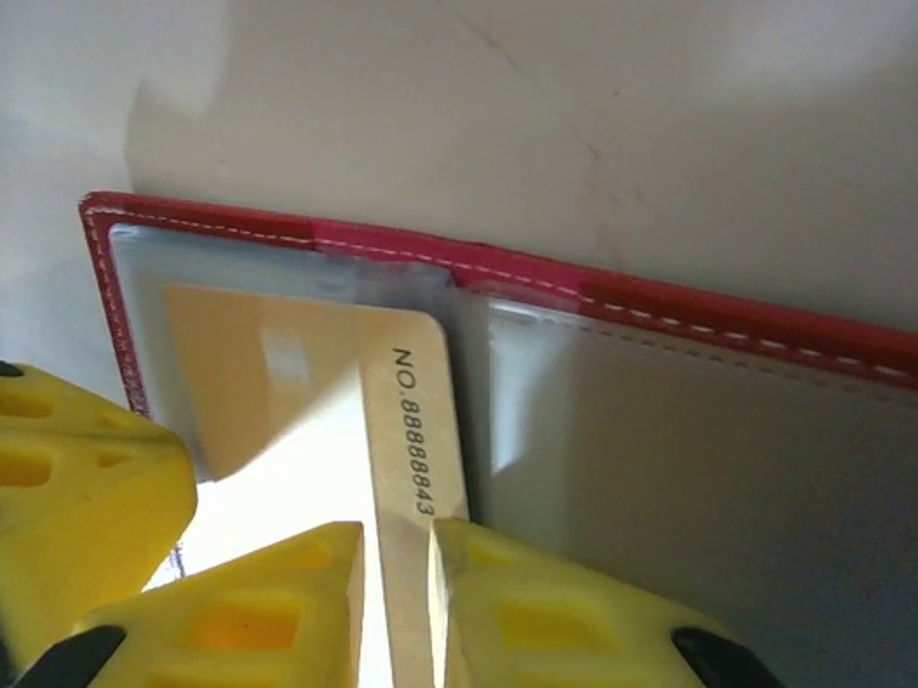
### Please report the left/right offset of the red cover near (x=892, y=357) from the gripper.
Right: 0.043m.

